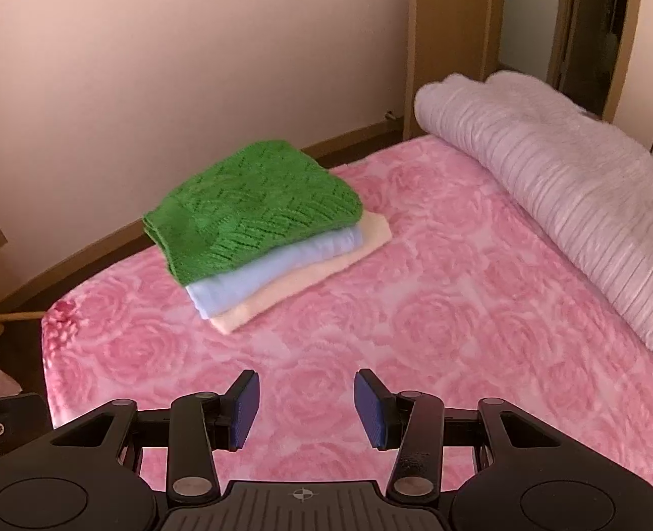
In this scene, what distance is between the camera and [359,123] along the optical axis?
1.61 meters

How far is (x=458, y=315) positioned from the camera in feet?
1.72

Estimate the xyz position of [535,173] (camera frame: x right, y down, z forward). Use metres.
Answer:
(0.381, -0.171, 0.598)

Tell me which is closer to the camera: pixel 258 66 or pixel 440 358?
pixel 440 358

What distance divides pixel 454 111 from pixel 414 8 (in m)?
0.81

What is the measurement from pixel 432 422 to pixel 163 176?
4.613ft

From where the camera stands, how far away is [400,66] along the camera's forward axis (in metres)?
1.50

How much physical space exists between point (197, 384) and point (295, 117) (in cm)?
122.1

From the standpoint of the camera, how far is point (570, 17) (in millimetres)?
1733

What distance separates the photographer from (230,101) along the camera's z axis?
4.039 feet

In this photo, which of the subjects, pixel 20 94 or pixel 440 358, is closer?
pixel 440 358

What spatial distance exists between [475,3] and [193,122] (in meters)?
1.33

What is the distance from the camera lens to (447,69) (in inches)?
58.81

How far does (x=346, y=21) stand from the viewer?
123.0 cm

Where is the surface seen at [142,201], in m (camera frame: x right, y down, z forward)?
(-0.689, -0.249, 1.296)

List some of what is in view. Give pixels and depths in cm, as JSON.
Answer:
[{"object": "rolled blanket", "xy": [581, 200], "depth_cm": 53.7}]

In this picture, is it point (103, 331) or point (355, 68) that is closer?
point (103, 331)

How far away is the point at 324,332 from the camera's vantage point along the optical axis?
0.52 metres
